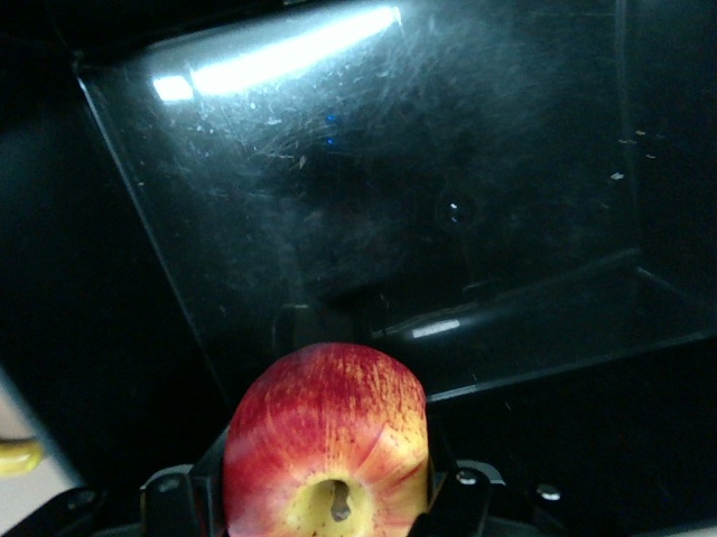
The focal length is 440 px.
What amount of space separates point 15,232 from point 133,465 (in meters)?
0.098

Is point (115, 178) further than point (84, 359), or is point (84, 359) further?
point (115, 178)

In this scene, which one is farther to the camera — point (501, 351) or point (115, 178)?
point (501, 351)

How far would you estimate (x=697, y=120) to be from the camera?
0.201m

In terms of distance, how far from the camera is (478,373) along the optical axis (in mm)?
249

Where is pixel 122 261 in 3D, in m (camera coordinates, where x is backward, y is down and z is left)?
(-0.191, -0.005, 0.106)

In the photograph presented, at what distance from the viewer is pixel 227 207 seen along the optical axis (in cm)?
20.9

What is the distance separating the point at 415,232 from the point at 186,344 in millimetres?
132

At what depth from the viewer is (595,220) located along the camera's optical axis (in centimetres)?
21.8

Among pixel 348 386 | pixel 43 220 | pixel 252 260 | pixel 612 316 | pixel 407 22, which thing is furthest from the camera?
pixel 612 316

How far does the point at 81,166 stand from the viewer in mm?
177

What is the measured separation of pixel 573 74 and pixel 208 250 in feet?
0.619

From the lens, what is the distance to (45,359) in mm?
141

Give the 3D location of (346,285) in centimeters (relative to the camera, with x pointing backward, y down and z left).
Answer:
(-22.6, 0.7, 0.8)

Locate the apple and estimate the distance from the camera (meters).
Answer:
(327, 442), 0.115 meters

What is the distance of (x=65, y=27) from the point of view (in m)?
0.164

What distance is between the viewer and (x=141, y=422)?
18.1 centimetres

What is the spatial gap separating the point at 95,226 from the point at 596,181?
22.8cm
